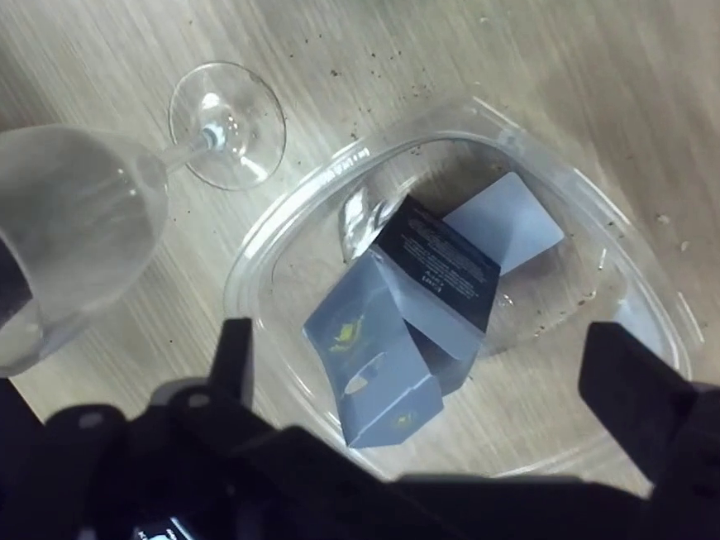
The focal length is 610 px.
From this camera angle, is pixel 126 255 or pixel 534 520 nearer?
pixel 534 520

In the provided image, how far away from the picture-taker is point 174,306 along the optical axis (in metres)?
0.46

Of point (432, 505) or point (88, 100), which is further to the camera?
point (88, 100)

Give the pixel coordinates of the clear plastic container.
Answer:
(291,207)

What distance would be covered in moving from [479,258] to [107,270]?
197 millimetres

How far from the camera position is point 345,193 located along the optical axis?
0.37m

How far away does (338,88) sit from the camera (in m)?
0.34

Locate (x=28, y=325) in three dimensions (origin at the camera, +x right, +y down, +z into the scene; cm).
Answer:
(-12.7, 2.1, 22.3)

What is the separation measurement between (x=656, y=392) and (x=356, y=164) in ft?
0.82

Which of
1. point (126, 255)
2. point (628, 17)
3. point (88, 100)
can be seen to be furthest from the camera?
point (88, 100)

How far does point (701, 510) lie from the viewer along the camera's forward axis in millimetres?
83

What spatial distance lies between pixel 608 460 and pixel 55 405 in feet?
1.54

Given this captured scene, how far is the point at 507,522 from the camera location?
0.09 meters

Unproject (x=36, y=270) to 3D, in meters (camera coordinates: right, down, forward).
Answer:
(-0.104, 0.000, 0.188)

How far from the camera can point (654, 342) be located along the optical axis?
360mm

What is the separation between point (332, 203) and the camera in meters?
0.38

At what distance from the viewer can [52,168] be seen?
0.678 ft
